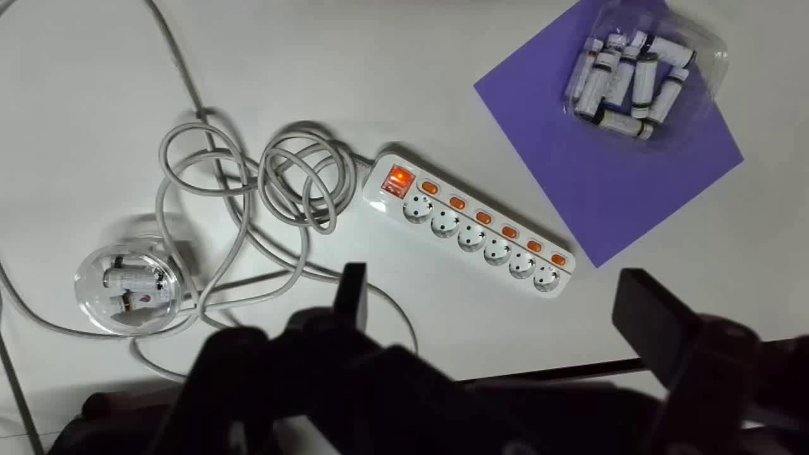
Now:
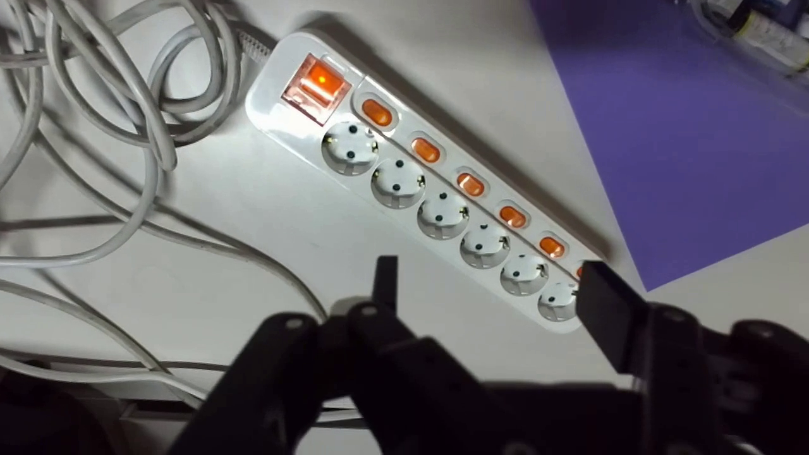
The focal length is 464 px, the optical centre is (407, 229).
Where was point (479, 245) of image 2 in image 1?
[493, 253]
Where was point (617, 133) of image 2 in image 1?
[555, 178]
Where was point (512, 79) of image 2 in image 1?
[494, 160]
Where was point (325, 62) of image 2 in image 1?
[401, 166]
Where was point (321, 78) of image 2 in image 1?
[399, 175]
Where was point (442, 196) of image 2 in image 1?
[468, 227]
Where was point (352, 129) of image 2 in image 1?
[416, 198]
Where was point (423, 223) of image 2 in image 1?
[460, 244]
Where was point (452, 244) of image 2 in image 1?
[478, 254]
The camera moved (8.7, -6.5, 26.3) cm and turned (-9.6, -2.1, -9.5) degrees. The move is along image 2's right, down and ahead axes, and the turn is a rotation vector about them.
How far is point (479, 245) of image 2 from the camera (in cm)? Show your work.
Match in image 1: (493, 253)
Lens distortion: small
Without the rotation = (493, 253) rotated by (9.6, 2.1, 9.5) degrees = (512, 191)
Parallax in y = 191 - 245 = -54 px
Pixels from centre = 191 - 229 = -38 px
Depth = (focal length * move down - pixels from centre * move ahead) / parallax = (464 * (-6.5) - (-38) * 26.3) / (-54) = (-3016 - (-999.4)) / (-54) = -2016.6 / (-54) = 37.3 cm
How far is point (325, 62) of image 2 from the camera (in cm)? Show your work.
Match in image 1: (401, 166)
Lens distortion: small
Without the rotation = (401, 166) rotated by (9.6, 2.1, 9.5) degrees = (436, 86)
Parallax in x = 436 - 325 = 111 px
Pixels from centre = 436 - 407 = 29 px
Depth = (focal length * move right - pixels from centre * move ahead) / parallax = (464 * 8.7 - 29 * 26.3) / 111 = (4036.8 - 762.7) / 111 = 3274.1 / 111 = 29.5 cm
